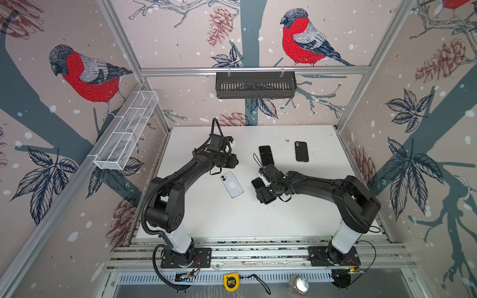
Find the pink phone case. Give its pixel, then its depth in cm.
(267, 159), 107.8 cm
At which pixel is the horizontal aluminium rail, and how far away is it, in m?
(257, 70), 0.962 m
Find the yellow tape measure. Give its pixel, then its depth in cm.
(229, 279), 68.3 cm
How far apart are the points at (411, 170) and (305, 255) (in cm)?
55.0
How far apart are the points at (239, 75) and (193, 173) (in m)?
0.607
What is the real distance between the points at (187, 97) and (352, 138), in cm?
104.7
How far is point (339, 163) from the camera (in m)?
1.068
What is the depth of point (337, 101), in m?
1.107
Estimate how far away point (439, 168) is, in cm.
61.2
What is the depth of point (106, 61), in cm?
75.1
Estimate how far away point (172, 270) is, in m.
0.728
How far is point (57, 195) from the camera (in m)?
0.547
